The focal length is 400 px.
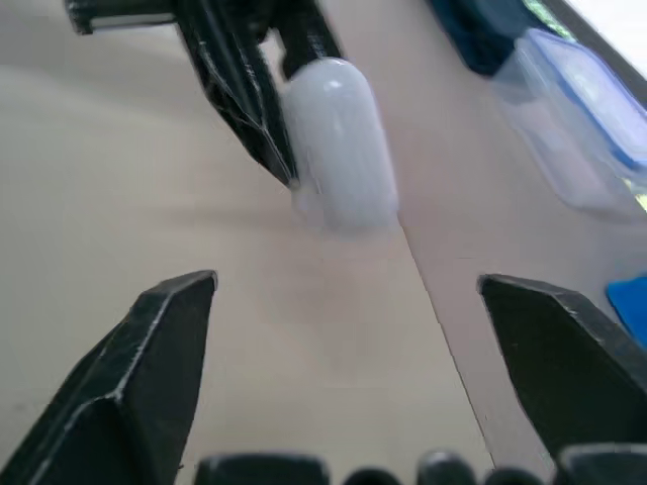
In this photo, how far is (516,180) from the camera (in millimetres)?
401

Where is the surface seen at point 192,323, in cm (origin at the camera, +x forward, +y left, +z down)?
(8.4, 2.8, 1.7)

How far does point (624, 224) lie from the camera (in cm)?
45.9

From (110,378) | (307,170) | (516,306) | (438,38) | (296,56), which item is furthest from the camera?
(438,38)

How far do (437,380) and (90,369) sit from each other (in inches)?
8.30

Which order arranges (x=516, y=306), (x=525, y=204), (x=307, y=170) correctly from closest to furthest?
(x=516, y=306) → (x=307, y=170) → (x=525, y=204)

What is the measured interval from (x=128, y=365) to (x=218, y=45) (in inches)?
3.77

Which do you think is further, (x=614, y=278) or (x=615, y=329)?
(x=614, y=278)

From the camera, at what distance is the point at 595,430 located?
0.07m

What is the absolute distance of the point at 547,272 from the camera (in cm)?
34.2

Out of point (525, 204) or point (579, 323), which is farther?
point (525, 204)

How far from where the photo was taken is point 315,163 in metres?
0.11

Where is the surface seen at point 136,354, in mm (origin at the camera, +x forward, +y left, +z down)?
(62, 30, 17)

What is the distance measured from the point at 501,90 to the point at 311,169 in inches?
17.71

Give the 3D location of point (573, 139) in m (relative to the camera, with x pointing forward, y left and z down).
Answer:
(0.396, -0.252, -0.106)

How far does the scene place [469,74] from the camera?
47.7cm

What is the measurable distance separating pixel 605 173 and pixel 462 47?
0.23 meters

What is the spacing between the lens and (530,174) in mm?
420

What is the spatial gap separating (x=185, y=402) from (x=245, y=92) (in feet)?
0.28

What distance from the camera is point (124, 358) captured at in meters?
0.06

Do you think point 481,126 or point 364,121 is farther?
point 481,126

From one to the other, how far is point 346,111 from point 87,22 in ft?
0.31

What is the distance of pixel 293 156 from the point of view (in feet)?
0.37
